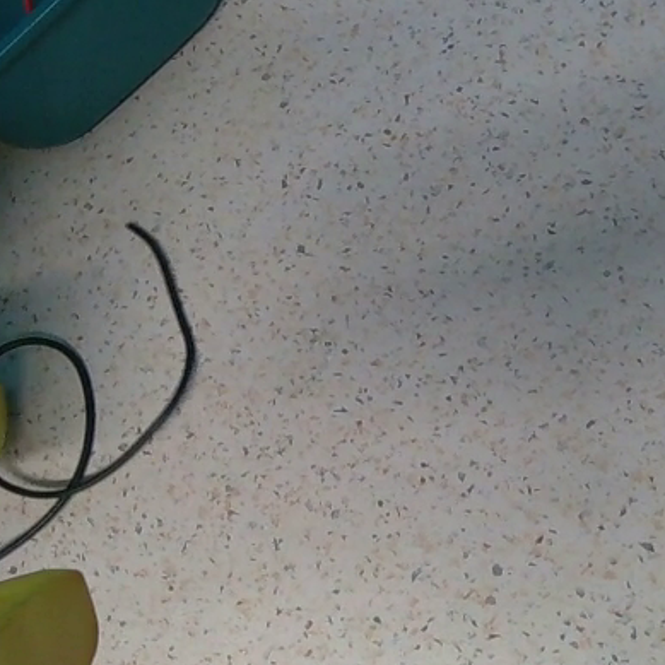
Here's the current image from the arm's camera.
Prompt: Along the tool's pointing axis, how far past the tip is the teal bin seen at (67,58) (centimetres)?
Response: 22.2

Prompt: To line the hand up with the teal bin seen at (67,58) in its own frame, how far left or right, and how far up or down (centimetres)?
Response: 14.1 left, 6.1 up

